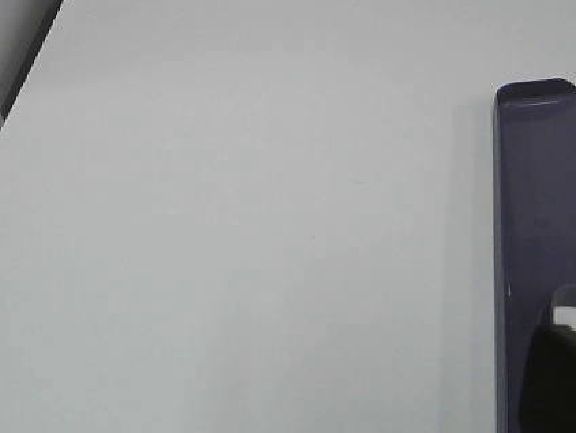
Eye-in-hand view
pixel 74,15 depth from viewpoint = 63.8 cm
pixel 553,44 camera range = 59.9 cm
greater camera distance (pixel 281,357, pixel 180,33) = pixel 180,33
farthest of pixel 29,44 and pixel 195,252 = pixel 29,44
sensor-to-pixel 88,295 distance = 44.0 cm
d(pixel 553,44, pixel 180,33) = 33.2 cm
